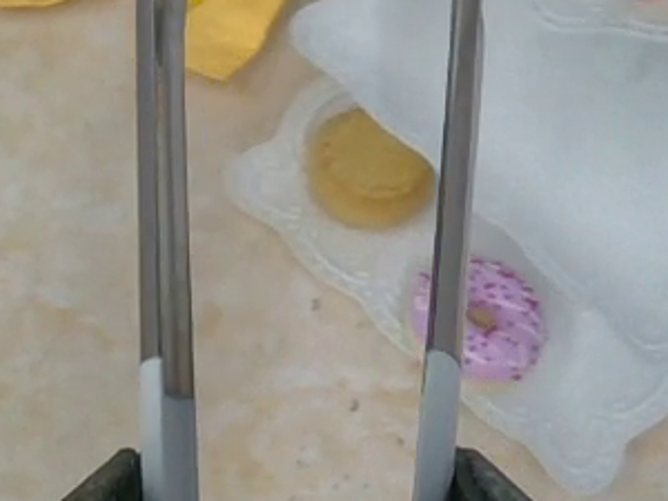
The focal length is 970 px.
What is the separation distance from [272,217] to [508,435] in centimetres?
16.4

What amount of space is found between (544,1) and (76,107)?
33.9 cm

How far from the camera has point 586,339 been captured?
1.590 ft

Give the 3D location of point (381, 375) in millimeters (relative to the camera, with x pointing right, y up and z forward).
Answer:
(24, -64, 492)

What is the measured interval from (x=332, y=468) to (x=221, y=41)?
0.236m

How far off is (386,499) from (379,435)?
0.106 ft

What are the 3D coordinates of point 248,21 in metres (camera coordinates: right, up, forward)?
(-0.047, 0.123, 0.534)

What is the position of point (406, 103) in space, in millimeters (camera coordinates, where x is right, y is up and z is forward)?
(28, 56, 376)

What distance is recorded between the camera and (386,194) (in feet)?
1.577

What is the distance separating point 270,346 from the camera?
496 millimetres

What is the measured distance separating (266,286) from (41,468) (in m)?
0.147

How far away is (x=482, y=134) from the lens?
0.375 metres

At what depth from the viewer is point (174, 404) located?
0.442ft

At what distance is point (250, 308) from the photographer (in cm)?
50.1

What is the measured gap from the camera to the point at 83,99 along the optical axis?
0.536 meters

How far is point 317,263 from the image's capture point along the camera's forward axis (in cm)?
49.9

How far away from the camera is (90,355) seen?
49.3cm

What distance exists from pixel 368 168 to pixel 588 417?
0.164 meters
